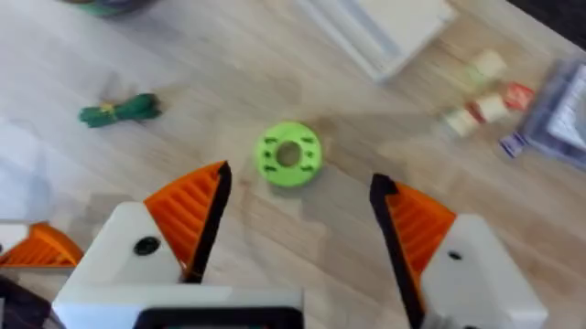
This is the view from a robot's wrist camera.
pixel 373,147 camera depth:
466 millimetres
which nearer the lime-green disc located at 288,153 vs pixel 0,230:
pixel 0,230
distance from camera to pixel 272,92:
463 millimetres
pixel 546,227 depth (from camera):
470 millimetres
